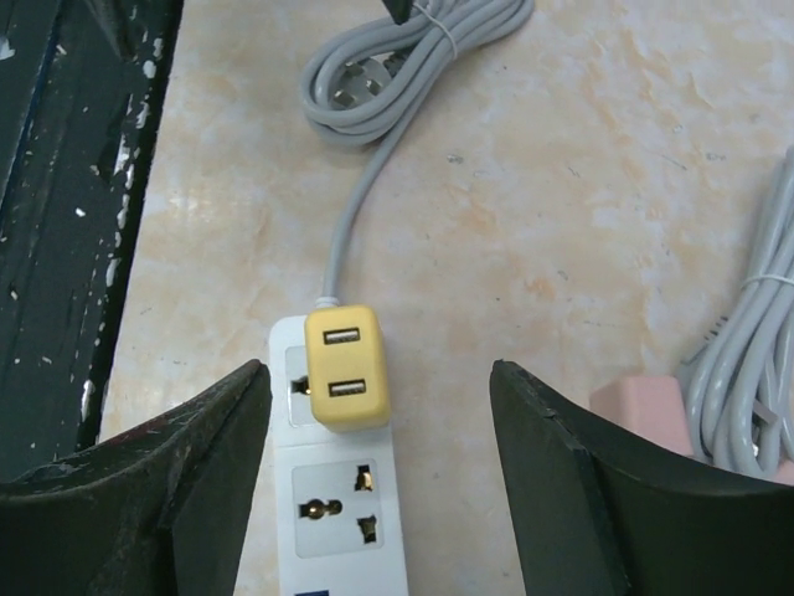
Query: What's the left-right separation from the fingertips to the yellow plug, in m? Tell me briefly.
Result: 0.014 metres left to line up with the yellow plug.
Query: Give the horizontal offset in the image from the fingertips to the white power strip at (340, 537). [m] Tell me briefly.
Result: It's 0.018 metres left.
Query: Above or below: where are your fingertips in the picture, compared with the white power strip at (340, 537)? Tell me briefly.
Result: In the picture, the fingertips are above the white power strip at (340, 537).
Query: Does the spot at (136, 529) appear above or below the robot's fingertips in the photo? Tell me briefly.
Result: In the photo, the spot at (136, 529) is below the robot's fingertips.
